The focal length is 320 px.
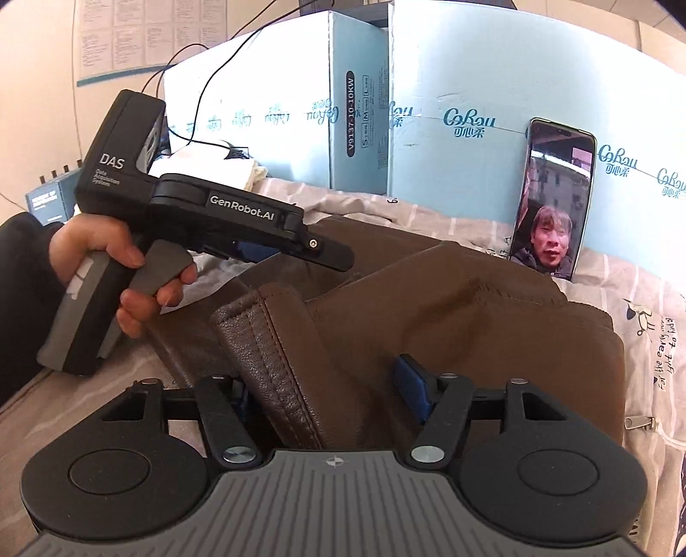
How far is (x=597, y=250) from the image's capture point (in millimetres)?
262

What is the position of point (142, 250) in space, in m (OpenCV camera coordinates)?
(-0.113, -0.021, 0.167)

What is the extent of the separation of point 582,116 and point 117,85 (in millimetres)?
2225

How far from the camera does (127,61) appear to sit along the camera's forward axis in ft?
4.407

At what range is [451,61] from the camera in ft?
0.798

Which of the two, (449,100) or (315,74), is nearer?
(449,100)

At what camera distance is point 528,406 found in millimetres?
73

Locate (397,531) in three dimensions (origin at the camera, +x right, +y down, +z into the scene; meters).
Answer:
(0.010, 0.036, 0.036)

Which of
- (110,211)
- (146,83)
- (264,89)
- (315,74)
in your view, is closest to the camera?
(110,211)

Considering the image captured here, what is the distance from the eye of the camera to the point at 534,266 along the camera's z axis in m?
0.267

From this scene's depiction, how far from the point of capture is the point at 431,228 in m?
0.324

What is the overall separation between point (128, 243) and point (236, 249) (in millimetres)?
68

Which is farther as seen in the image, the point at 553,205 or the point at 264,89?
the point at 264,89

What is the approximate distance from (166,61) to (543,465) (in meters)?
2.466

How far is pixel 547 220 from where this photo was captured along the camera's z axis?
252mm

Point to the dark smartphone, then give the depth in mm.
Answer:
(553,201), 245 mm

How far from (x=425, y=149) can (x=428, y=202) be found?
5.9 cm

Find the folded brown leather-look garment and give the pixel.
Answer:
(450, 325)

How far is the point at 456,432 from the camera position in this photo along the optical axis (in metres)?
0.062

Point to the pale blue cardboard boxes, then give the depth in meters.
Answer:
(463, 86), 0.252 meters
